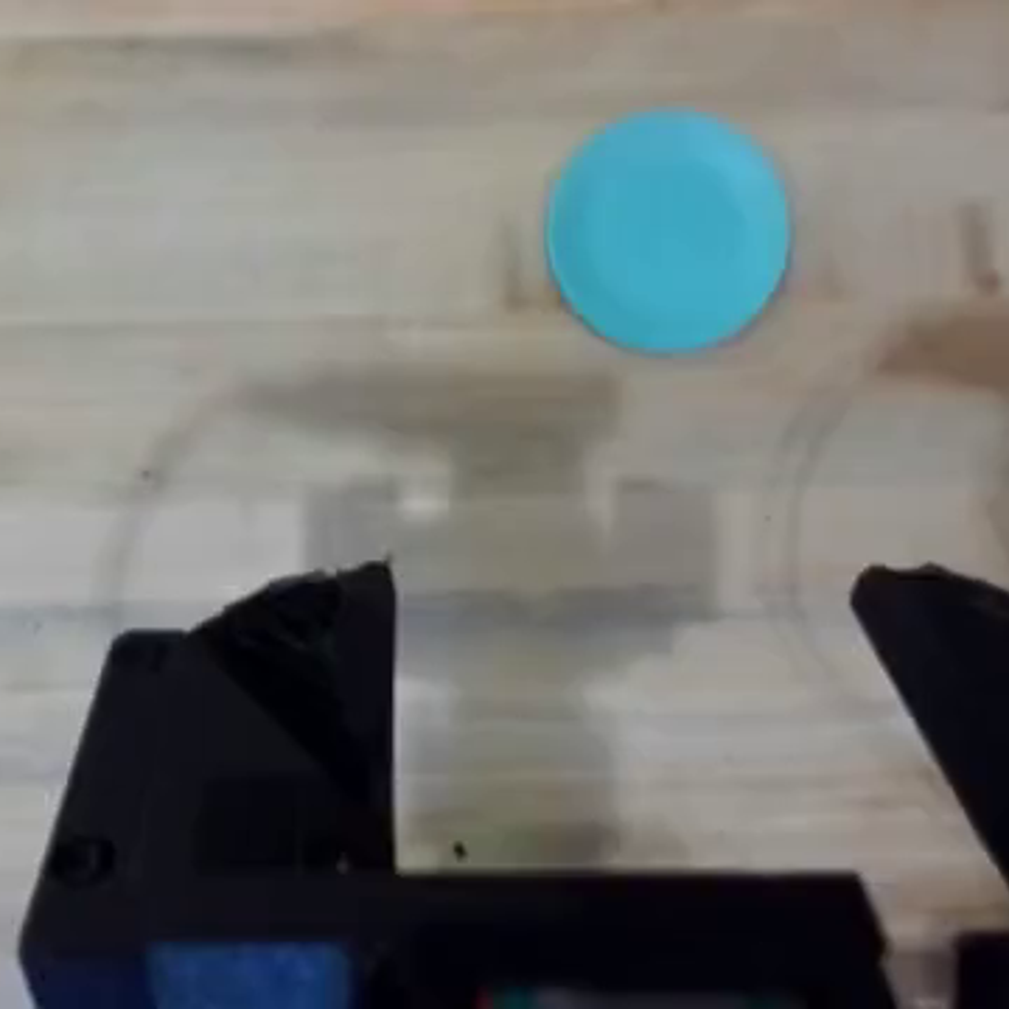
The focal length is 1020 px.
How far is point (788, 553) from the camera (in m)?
0.499
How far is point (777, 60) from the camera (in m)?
0.488
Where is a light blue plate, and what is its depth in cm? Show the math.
Position in the image: (668, 211)
Edge pixels: (547, 231), (788, 231)
Size in pixels = 788 - 547 = 241 px
Real size: about 11.4 cm
Distance from the camera = focal length * real size / size in pixels = 1020 * 11.4 / 241 = 48.2 cm
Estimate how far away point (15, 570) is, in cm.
50.3
